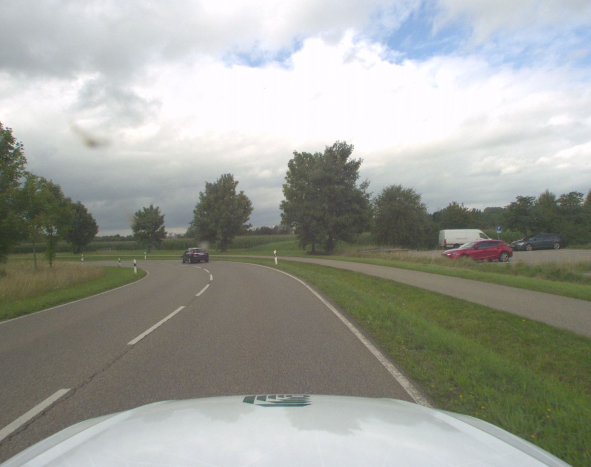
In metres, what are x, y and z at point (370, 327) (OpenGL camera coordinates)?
(1.26, -1.59, -7.08)

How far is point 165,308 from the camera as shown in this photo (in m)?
9.68

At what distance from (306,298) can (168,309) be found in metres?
3.56

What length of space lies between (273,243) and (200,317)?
54.1 meters

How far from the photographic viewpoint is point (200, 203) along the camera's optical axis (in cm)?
5880

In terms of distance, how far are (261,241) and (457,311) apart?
65.9 metres

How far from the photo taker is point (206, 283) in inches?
633

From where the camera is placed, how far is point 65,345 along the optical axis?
6.18m

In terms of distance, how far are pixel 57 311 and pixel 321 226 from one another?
3048cm

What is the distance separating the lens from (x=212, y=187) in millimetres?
57776

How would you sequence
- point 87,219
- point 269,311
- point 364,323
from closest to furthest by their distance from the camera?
point 364,323 → point 269,311 → point 87,219

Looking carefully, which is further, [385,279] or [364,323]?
[385,279]

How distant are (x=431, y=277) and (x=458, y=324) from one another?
8.47 metres

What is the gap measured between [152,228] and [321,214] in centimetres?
3929

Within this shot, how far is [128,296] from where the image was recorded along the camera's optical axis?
502 inches

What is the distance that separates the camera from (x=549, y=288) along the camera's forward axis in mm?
12661

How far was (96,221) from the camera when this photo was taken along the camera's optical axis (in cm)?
7665

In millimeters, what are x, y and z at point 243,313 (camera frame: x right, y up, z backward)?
(-1127, -1682, -8645)

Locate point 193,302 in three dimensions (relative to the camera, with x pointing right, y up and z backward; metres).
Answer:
(-2.75, -1.80, -10.71)

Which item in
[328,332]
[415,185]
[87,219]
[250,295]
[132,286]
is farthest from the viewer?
[87,219]

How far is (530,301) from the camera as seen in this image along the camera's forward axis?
10706 mm

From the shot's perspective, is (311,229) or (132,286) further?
(311,229)
